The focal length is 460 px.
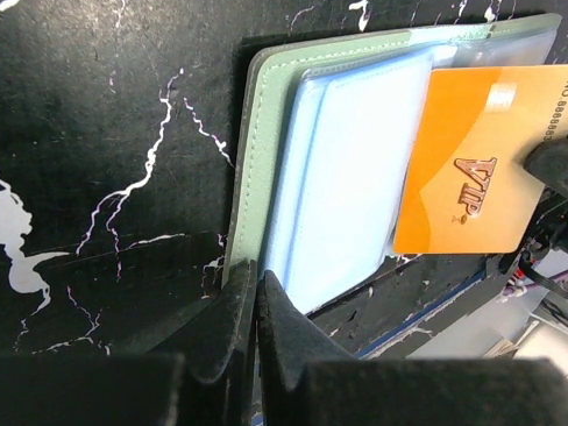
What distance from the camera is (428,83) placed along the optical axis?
151mm

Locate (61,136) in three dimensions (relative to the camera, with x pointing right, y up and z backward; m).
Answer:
(-0.044, 0.015, -0.087)

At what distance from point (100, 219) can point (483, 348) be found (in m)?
0.632

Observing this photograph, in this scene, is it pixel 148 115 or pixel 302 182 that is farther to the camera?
pixel 302 182

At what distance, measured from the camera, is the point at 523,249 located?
1.310 ft

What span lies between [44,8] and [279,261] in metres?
0.097

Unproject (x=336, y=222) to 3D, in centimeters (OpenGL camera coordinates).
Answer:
(1.8, -0.3, -15.8)

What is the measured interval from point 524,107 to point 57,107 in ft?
0.485

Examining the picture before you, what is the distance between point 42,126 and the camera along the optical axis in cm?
8.4

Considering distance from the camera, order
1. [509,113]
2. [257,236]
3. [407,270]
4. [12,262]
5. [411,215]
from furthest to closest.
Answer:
[407,270]
[411,215]
[509,113]
[257,236]
[12,262]

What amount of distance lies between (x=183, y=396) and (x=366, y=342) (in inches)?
10.26

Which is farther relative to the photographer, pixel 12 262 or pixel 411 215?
pixel 411 215

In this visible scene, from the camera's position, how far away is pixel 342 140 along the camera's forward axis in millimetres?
135

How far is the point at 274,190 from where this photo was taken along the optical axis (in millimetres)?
131

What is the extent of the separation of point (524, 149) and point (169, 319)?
0.140 metres

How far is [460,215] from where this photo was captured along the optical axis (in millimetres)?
189

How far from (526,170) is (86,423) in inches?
7.05

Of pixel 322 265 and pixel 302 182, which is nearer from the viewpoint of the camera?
pixel 302 182

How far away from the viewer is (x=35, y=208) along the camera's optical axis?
0.092 m

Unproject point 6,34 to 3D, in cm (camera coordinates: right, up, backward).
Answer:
(-4.5, 2.9, -7.2)

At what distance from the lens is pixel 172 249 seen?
4.92 inches

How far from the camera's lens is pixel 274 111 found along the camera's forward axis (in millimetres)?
114

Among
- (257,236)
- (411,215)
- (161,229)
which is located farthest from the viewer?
(411,215)
